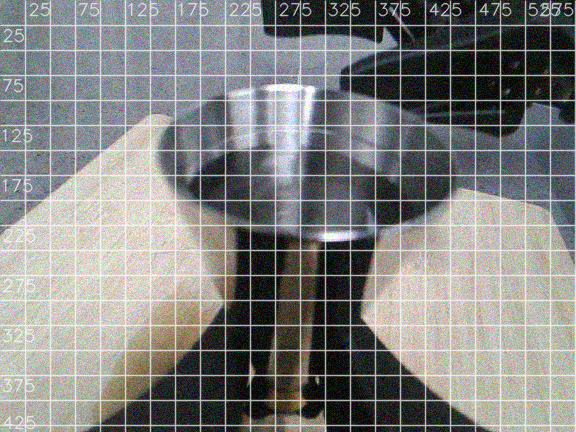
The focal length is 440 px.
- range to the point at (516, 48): 0.156 metres.
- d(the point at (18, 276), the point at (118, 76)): 0.261 metres.
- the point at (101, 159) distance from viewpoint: 0.259 metres.
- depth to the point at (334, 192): 0.088 metres.
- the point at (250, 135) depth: 0.086 metres.
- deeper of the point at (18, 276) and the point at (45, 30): The point at (45, 30).
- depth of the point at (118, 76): 0.399 metres.
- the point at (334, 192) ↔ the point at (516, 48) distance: 0.109 metres.
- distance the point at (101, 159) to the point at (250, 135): 0.201 metres.
